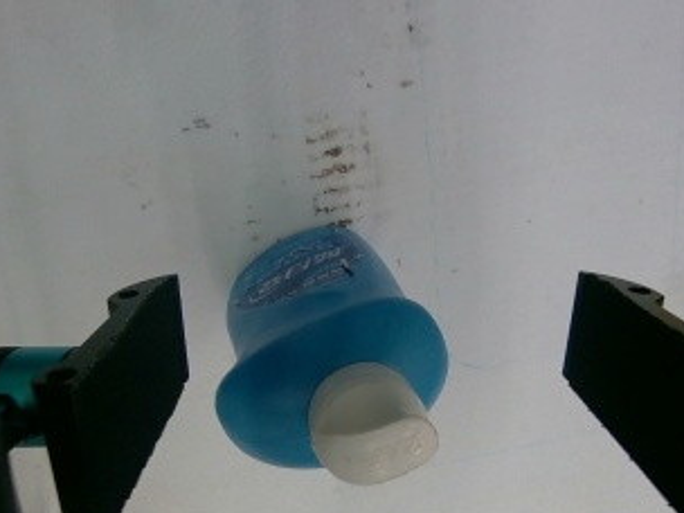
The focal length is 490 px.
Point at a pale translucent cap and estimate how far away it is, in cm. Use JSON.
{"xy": [374, 442], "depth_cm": 13.1}
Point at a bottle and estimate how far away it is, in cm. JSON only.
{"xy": [331, 385], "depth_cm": 14.4}
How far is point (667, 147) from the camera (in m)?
0.33
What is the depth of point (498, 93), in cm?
30.8
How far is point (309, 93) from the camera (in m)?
0.29
